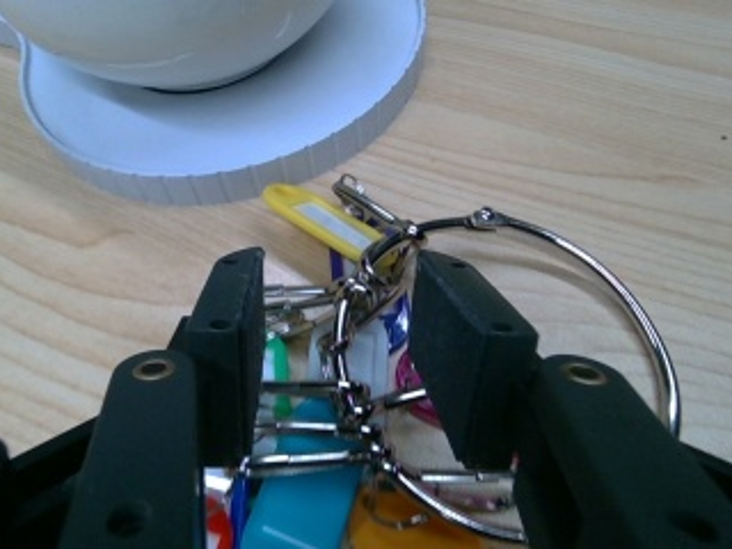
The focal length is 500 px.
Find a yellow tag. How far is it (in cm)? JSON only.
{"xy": [319, 225], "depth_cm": 14.9}
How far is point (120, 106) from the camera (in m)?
0.189
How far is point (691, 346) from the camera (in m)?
0.133
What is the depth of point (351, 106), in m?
0.172
